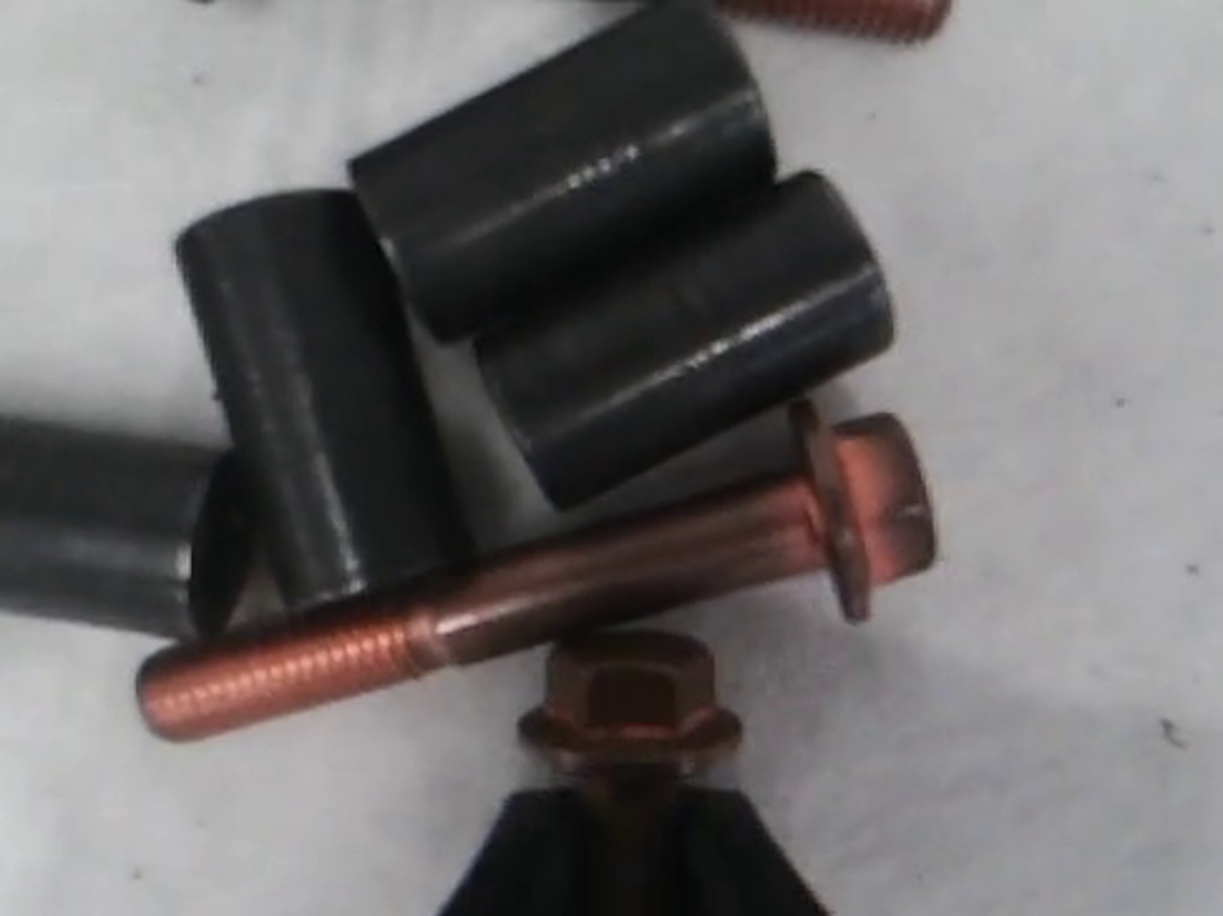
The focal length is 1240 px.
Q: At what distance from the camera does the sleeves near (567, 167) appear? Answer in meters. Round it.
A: 0.10 meters.
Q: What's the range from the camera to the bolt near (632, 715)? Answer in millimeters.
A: It's about 107 millimeters away.
